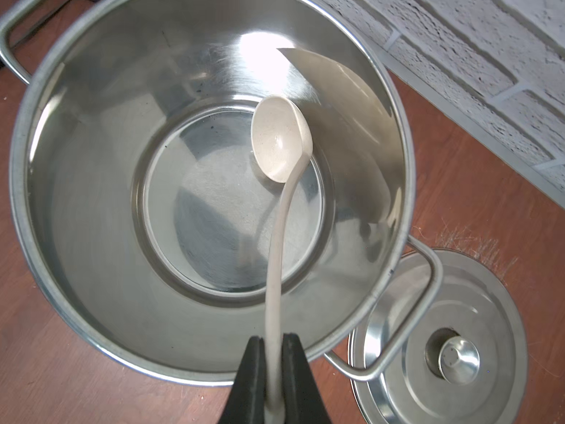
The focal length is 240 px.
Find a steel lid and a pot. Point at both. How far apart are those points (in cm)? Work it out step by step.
Steel lid: at (451, 385), depth ~ 32.0 cm
Pot: at (144, 198), depth ~ 30.6 cm
Gap across the image ~ 45.6 cm
Depth gap = 32.0 - 30.6 = 1.4 cm
Straight-line distance = sqrt(gap across the image**2 + depth gap**2) = sqrt(45.6**2 + 1.4**2) = 45.6 cm
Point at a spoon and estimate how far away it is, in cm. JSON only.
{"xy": [280, 131], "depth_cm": 25.7}
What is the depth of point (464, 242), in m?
0.360
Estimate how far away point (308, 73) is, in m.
0.229
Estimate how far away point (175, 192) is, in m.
0.311
